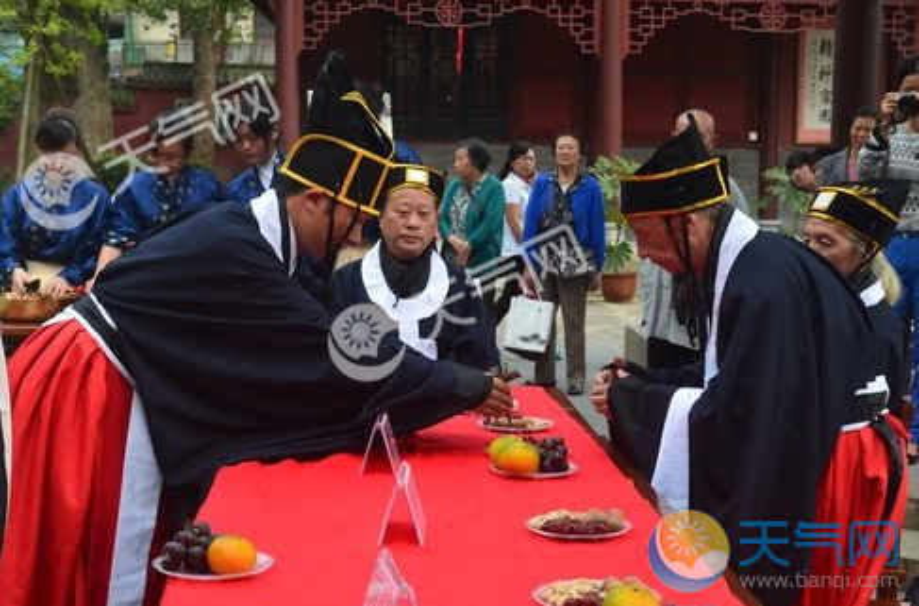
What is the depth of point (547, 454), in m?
3.48
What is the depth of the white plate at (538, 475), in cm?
346.7
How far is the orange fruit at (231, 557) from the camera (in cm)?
259.0
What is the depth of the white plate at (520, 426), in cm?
407.8
